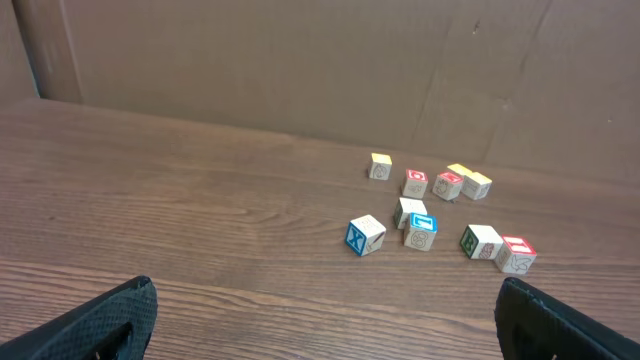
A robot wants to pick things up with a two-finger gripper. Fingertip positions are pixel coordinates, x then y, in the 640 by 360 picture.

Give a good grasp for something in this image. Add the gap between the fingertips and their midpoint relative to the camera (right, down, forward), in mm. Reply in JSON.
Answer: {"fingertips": [[339, 231], [383, 256]], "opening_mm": 59, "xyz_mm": [44, 70, 365]}

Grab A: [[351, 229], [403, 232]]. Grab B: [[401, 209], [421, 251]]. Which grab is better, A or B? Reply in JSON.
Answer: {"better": "B", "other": "finger_hits_object"}

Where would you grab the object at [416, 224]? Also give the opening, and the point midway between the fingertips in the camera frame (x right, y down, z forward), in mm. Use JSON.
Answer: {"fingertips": [[381, 226], [444, 233]], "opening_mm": 81, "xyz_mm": [114, 61, 402]}

